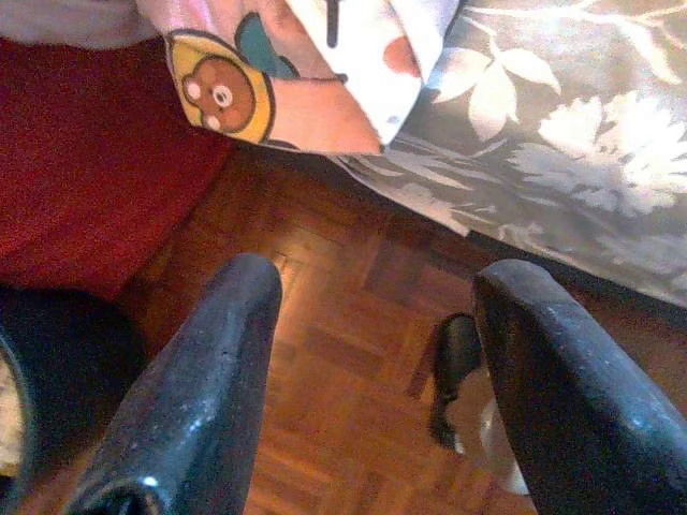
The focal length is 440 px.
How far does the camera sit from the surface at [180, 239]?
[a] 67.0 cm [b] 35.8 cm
[a]

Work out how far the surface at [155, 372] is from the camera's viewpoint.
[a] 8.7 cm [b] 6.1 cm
[b]

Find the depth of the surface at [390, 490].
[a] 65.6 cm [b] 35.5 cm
[a]

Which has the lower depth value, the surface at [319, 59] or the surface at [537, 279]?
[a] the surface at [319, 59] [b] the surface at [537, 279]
[b]

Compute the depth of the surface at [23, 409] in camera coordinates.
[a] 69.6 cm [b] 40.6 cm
[b]

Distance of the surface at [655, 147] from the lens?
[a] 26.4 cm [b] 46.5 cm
[a]

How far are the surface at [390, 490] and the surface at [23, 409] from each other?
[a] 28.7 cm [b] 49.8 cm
[b]

